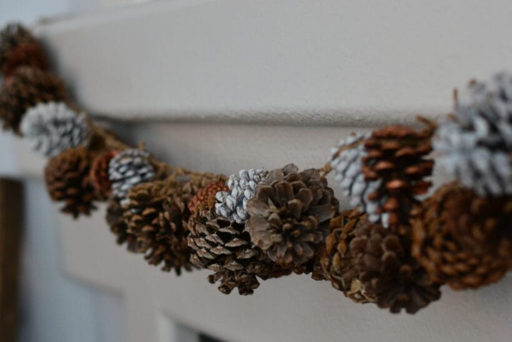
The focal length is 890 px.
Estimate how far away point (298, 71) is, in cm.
57.2
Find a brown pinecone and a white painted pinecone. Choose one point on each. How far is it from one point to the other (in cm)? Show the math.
Brown pinecone: pixel (397, 171), depth ≈ 45.7 cm
White painted pinecone: pixel (356, 177), depth ≈ 46.5 cm
Offset across the image ≈ 2.0 cm
Depth offset = 46.5 - 45.7 = 0.8 cm
Straight-line distance = √(offset across the image² + depth offset²) = √(2.0² + 0.8²) = 2.2 cm
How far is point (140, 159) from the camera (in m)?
0.668
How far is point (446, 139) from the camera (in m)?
0.417
